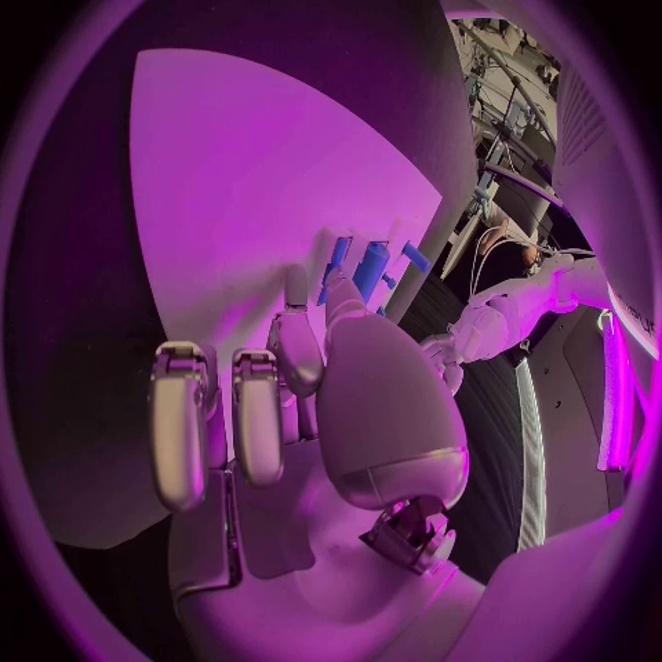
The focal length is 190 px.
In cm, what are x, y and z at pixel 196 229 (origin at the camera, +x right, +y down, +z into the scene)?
(-5.9, -3.7, 6.8)

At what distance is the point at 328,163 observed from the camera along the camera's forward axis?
97 mm

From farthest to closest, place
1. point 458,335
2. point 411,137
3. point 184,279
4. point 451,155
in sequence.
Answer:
point 458,335 → point 451,155 → point 411,137 → point 184,279

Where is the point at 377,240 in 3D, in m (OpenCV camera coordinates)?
(0.045, -0.063, 0.153)

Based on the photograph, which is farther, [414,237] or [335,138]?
[414,237]

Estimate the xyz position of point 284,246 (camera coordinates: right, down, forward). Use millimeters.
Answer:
(-27, -43, 113)

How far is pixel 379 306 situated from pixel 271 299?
25.6 centimetres

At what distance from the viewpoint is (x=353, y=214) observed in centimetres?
14.1

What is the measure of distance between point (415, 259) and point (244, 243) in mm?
230

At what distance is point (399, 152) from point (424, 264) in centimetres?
13.6

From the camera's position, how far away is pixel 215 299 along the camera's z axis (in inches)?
3.81

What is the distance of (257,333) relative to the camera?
14.2cm

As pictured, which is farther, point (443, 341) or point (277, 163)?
point (443, 341)

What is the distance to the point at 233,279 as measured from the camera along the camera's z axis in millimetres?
99

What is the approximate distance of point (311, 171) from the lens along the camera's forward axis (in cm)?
9.3

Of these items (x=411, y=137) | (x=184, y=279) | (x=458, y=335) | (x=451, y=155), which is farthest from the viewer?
(x=458, y=335)

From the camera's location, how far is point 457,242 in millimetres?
1232

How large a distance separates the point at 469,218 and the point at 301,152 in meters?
1.917

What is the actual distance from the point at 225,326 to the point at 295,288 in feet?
0.169

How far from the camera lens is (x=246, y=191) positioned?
0.247 ft

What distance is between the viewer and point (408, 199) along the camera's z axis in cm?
18.8

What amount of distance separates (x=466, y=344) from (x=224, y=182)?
16.22 inches

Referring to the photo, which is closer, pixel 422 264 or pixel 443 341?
pixel 422 264
